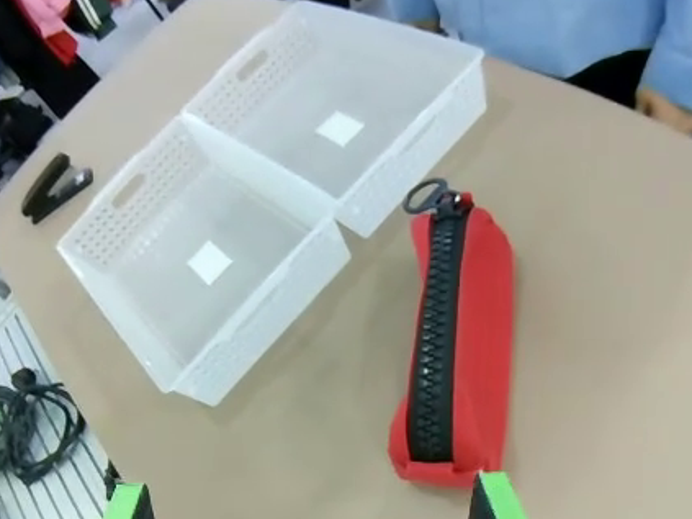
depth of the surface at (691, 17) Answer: approx. 0.488 m
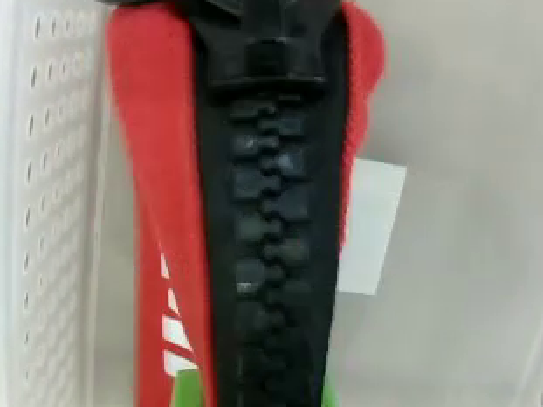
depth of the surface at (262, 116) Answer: approx. 0.118 m
